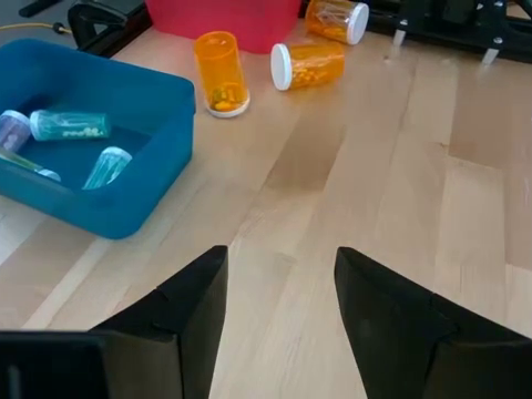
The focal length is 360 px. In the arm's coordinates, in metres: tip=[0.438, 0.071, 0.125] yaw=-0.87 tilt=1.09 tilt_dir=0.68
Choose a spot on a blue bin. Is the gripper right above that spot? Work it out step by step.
Blue bin: pixel (142, 183)
Going straight down, the gripper lands at: (261, 387)
Error right in the picture: about -0.083 m
Error up in the picture: about 0.119 m
Picture right, in the arm's axes = (cos(yaw), sin(yaw)) = (cos(-0.87), sin(-0.87)) = (0.645, -0.764)
Picture up, in the arm's axes = (-sin(yaw), cos(yaw)) = (0.764, 0.645)
Move = error right * picture right + error up * picture up = -0.083 * (0.645, -0.764) + 0.119 * (0.764, 0.645) = (0.037, 0.140) m
Goal = tip + move = (0.438, 0.071) + (0.037, 0.140) = (0.475, 0.211) m
Distance to move = sqrt(0.037^2 + 0.140^2) = 0.145 m
Lined up (within 0.02 m)? 0.145 >= 0.02, so no
